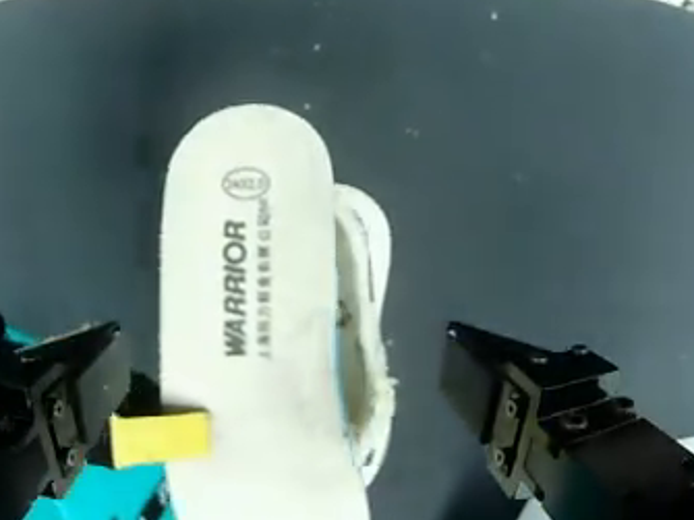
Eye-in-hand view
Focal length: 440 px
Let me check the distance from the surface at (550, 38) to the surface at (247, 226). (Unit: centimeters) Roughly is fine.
Straight-line distance, the surface at (550, 38) to the surface at (247, 226): 24 centimeters.
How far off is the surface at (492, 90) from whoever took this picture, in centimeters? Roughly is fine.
The camera's distance to the surface at (492, 90) comes out to 27 centimeters.
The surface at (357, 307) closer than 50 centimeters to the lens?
yes
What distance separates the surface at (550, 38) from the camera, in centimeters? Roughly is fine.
From the viewpoint of this photo, the surface at (550, 38) is 25 centimeters away.
